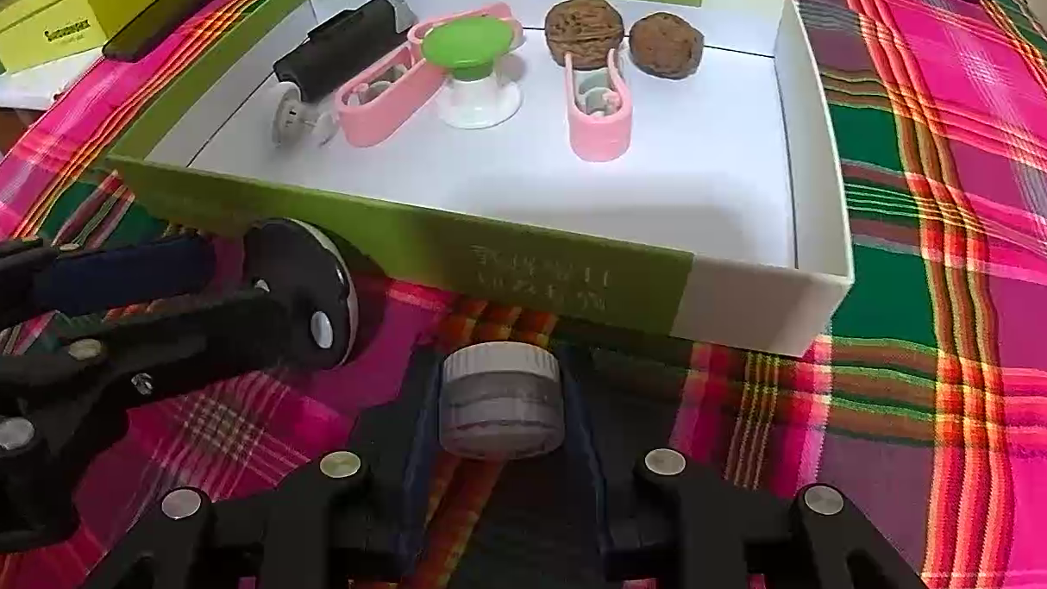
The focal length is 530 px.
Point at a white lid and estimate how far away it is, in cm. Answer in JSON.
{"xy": [505, 353], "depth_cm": 10.9}
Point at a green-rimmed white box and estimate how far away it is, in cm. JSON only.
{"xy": [716, 228], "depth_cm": 15.0}
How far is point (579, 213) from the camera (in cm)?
16.2
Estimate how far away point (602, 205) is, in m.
0.162
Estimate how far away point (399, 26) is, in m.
0.234
